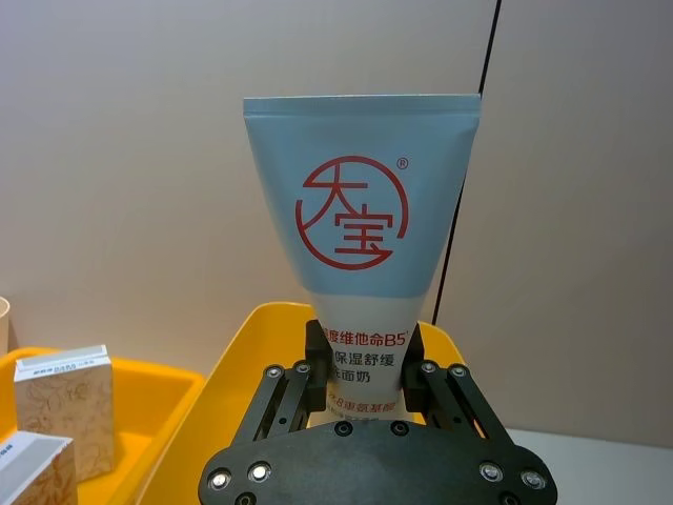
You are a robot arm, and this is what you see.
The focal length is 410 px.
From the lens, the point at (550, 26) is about 368mm away.
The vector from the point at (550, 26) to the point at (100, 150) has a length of 441mm.
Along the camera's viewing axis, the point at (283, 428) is 127mm out.
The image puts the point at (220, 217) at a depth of 422mm.
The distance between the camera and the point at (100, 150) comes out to 408mm.
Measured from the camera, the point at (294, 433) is 119mm away.
